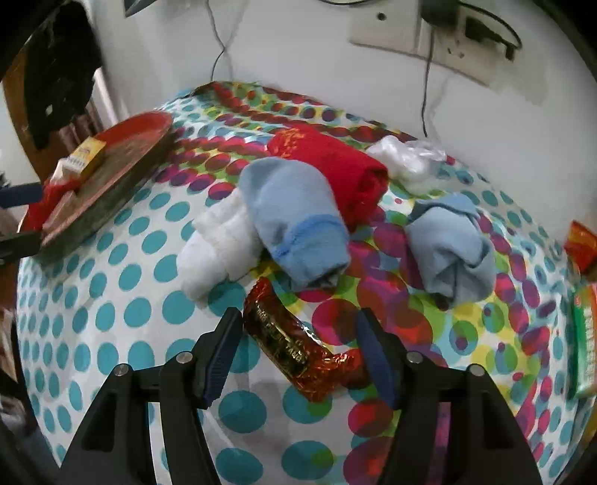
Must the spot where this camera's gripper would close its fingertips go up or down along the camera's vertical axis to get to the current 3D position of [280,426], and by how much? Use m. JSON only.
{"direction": "down", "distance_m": 0.051}

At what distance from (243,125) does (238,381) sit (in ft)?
0.993

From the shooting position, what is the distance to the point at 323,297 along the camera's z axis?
0.440 ft

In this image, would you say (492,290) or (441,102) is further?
(441,102)

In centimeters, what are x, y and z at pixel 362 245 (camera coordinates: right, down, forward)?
(4.5, -0.5, 15.5)

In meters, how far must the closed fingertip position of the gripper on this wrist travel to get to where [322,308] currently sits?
0.014

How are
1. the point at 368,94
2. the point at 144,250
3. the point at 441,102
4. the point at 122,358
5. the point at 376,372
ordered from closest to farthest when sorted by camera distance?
1. the point at 376,372
2. the point at 122,358
3. the point at 144,250
4. the point at 441,102
5. the point at 368,94

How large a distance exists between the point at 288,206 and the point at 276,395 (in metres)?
0.093

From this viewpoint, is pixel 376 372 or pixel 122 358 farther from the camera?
pixel 122 358

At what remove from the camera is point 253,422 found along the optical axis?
93 mm

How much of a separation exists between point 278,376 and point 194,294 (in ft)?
0.216

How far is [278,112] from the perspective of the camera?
0.297 metres

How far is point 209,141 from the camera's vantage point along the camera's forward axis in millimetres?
255

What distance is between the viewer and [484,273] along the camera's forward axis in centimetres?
8.8

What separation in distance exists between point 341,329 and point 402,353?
0.162ft

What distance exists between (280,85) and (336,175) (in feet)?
0.913

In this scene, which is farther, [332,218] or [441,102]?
[441,102]

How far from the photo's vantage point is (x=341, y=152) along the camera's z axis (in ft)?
0.453

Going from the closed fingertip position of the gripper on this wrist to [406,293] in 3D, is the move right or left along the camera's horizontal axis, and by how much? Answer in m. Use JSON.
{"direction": "right", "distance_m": 0.067}

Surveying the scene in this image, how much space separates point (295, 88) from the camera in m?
0.287

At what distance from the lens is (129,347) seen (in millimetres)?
112

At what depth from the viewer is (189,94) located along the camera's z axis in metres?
0.328

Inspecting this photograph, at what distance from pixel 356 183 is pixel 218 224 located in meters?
0.085

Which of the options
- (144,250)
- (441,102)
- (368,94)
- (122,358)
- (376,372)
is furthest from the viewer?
(368,94)

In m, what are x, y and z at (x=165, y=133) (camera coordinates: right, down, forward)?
(-0.160, -0.146, 0.216)

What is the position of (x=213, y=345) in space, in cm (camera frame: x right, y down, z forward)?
(-3.2, 3.5, 7.9)

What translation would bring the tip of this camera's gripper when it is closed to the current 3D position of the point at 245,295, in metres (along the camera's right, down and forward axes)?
(-0.033, -0.011, 0.007)
